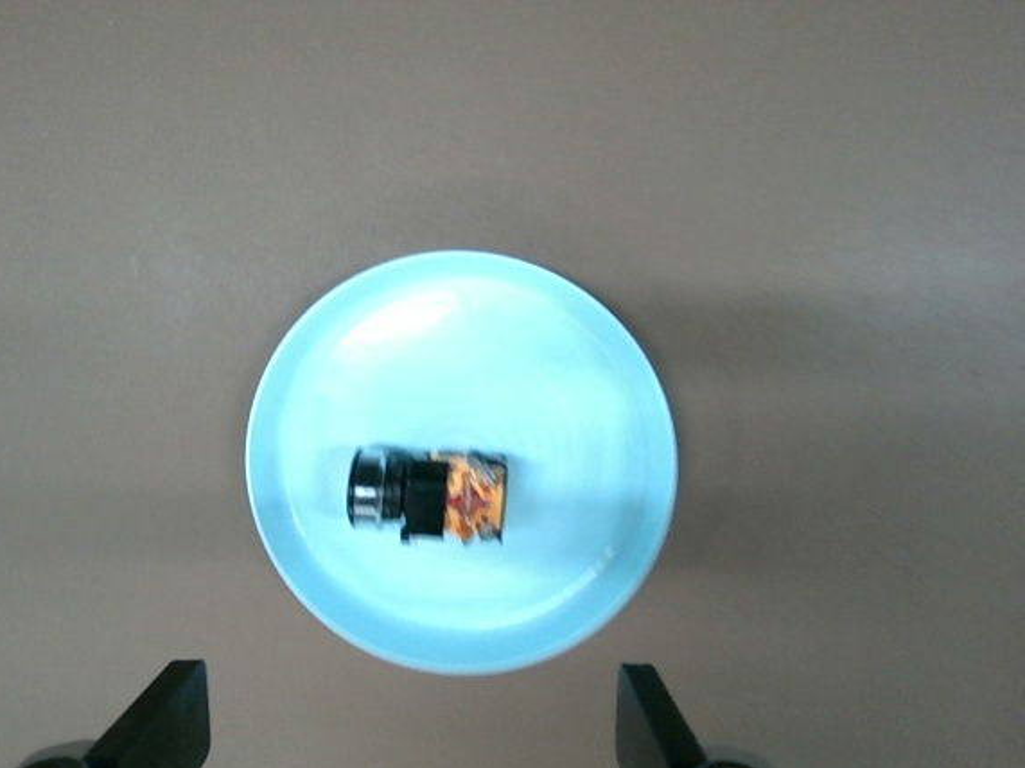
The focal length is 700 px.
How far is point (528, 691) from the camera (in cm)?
33.6
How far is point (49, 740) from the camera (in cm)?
36.2
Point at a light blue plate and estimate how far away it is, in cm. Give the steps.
Location: (444, 349)
Endpoints: (246, 462), (675, 462)
Size in the image = 675 - 246 = 429 px
True size ~ 18.6 cm
Depth = focal length * true size / size in the image = 700 * 18.6 / 429 = 30.3 cm
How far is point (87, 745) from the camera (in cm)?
36.1
